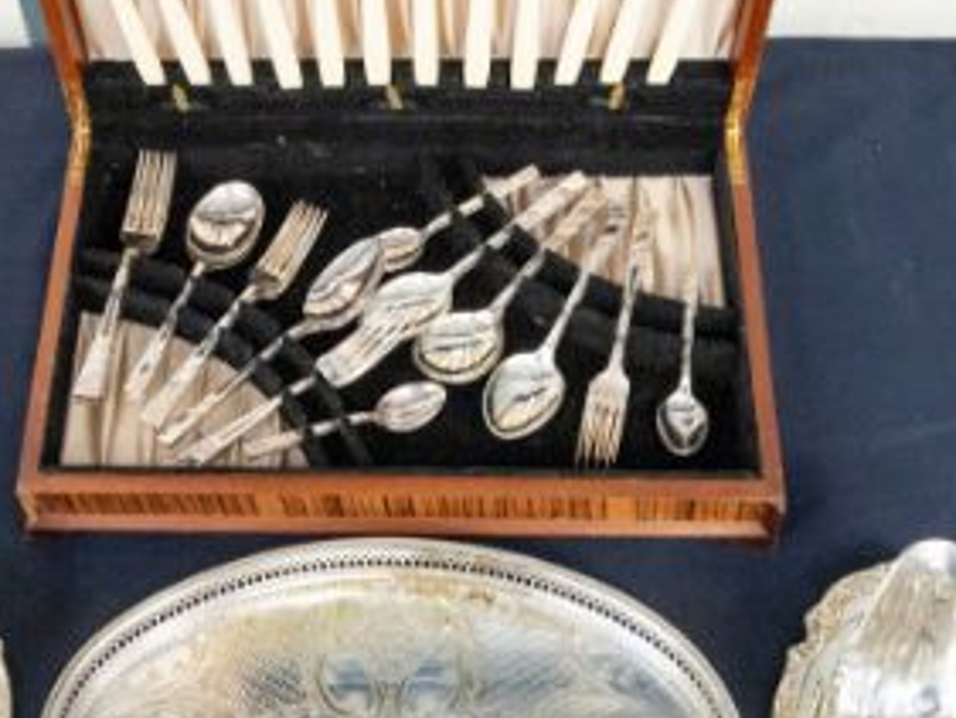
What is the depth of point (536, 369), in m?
1.160
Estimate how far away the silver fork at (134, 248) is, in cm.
122.9
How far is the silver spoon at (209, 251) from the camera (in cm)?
123.6
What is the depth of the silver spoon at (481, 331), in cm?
117.9
